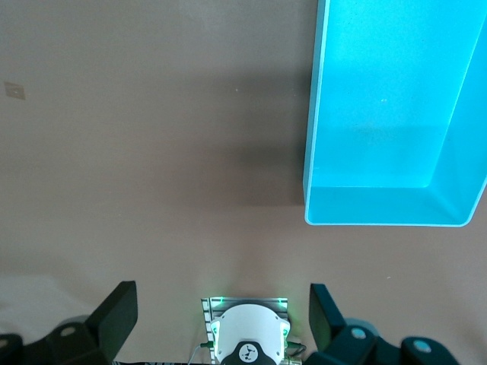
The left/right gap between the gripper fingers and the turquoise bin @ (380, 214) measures 8.6 in to the right.
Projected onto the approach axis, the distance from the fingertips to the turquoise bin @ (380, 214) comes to 11.1 in.
